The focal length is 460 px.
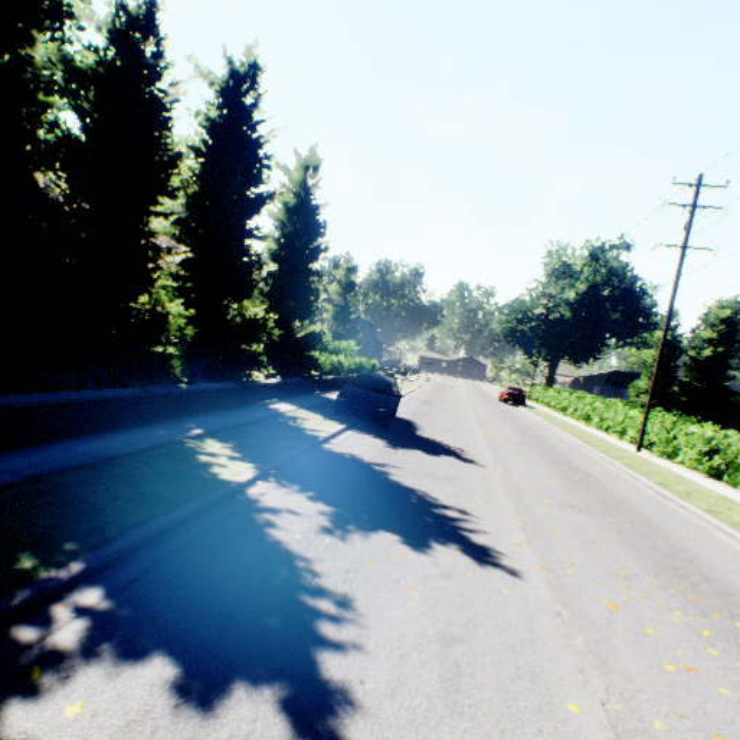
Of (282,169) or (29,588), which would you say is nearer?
(29,588)

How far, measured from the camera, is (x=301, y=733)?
109 inches

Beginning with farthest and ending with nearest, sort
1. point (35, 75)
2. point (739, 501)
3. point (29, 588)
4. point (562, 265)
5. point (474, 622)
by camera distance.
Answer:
point (562, 265)
point (739, 501)
point (35, 75)
point (474, 622)
point (29, 588)

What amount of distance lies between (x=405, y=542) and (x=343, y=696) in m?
3.04

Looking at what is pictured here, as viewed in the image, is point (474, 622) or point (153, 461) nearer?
point (474, 622)

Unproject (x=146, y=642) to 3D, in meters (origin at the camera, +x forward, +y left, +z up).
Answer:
(3.26, 1.68, -2.05)

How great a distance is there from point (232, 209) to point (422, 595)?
39.5 feet

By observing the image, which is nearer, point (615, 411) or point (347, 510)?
point (347, 510)

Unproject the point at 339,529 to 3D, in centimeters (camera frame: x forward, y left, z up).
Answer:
(614, 43, -216)

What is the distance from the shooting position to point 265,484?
7454mm

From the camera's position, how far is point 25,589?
134 inches

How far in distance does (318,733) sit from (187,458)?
5.70 meters

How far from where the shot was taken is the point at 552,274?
237ft

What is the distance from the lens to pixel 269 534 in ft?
18.2

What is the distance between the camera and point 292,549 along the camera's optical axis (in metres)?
5.27

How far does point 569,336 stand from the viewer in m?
68.2

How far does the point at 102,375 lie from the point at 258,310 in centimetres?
629

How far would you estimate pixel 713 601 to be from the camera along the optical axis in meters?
6.16

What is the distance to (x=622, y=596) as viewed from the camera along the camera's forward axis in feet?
18.7

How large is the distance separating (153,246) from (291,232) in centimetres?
1020

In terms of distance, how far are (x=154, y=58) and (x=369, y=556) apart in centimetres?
1137

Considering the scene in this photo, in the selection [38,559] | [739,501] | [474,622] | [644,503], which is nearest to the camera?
[38,559]

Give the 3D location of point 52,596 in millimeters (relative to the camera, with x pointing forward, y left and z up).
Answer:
(3532, 2614, -1868)
